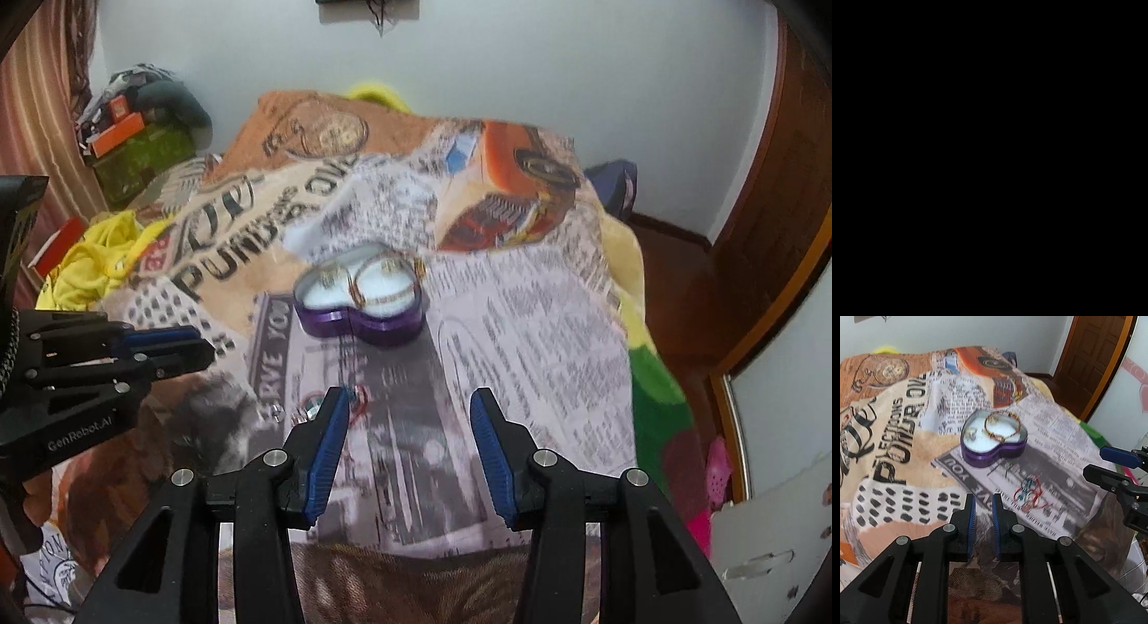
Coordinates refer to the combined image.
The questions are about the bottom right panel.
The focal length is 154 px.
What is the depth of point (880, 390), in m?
0.339
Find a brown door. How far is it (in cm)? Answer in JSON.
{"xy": [1094, 354], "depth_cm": 110.4}
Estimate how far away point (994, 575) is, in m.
0.109
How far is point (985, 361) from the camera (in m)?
0.565
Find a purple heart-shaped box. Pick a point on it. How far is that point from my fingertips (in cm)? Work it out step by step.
Where the fingertips would meet: at (984, 500), depth ≈ 13.1 cm
Purple heart-shaped box: at (994, 451), depth ≈ 20.5 cm
Ahead = object depth - fingertip depth = 20.5 - 13.1 = 7.4 cm
Right of the fingertips ≈ 1.2 cm
Down from the fingertips ≈ -4.6 cm
Total distance = √(ahead² + right² + down²) = √(7.4² + 1.2² + (-4.6)²) = 8.8 cm
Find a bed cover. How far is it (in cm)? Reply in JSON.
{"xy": [889, 459], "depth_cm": 16.1}
